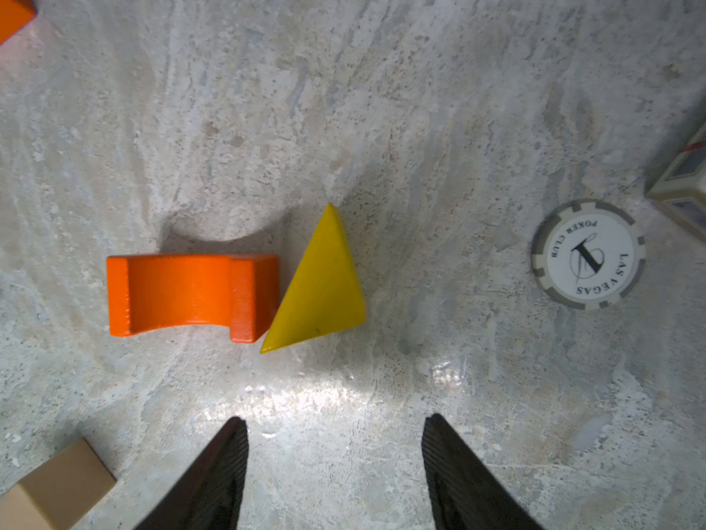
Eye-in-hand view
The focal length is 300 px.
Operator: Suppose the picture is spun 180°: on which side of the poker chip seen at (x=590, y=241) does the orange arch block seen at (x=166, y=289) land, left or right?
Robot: right
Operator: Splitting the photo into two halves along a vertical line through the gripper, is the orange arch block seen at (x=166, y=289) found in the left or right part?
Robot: left
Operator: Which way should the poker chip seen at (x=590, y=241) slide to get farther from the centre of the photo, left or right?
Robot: right
